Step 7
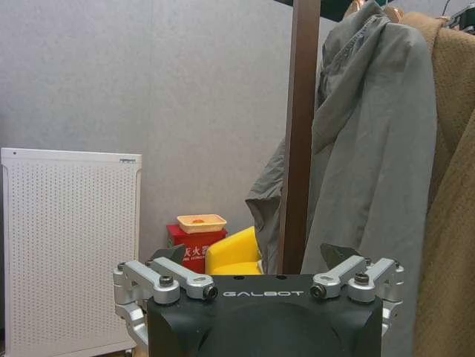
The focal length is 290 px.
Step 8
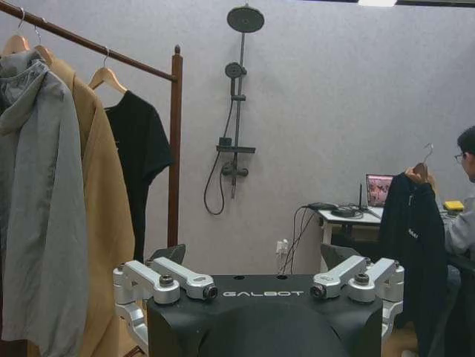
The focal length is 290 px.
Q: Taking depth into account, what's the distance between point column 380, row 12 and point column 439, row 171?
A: 1.24 metres.
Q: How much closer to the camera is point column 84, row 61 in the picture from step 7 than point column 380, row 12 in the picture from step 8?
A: 0.56 metres.
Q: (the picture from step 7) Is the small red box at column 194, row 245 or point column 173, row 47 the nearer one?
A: The small red box at column 194, row 245.
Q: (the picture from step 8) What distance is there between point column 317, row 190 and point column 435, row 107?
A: 1.05 metres.
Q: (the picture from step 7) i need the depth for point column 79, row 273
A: 1.19 metres.
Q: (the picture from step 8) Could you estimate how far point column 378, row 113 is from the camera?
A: 2.16 metres.
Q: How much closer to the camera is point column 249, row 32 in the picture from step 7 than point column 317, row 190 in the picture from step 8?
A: 0.32 metres.
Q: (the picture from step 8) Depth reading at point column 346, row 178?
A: 2.21 metres.
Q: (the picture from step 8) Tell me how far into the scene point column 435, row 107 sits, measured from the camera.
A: 2.14 metres.
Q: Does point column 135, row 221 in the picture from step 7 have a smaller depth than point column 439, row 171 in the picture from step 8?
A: Yes.
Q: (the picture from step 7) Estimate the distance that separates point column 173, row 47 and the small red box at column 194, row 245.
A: 1.14 metres.
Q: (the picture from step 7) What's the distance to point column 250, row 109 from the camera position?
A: 1.97 metres.
